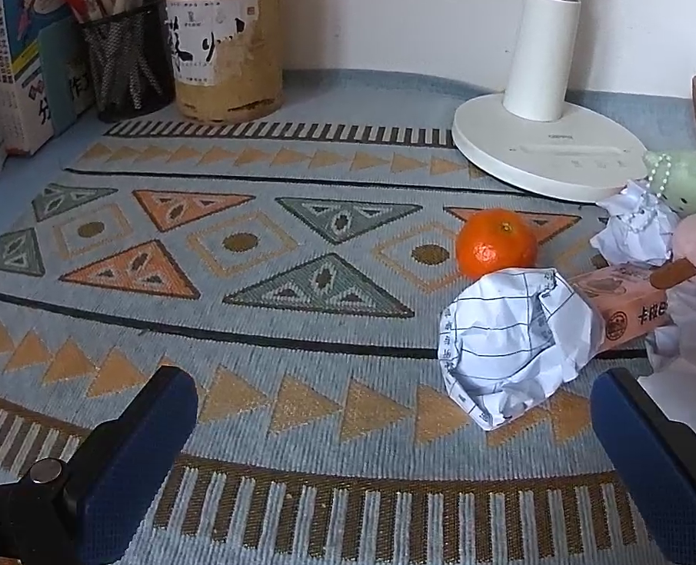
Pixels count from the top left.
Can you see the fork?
Nope.
Along the viewing direction, how far away is the crumpled paper ball at column 511, row 343? Don't guess: give null if it isn't shown.
147 mm.
What's the distance to the white desk lamp at column 549, row 58 from the camera position? Don't guess: give null if it isn't shown.
296 mm.
Along the viewing direction, how far away is the small orange box at column 625, row 309? Don't guess: give null if it isn't shown.
162 mm.
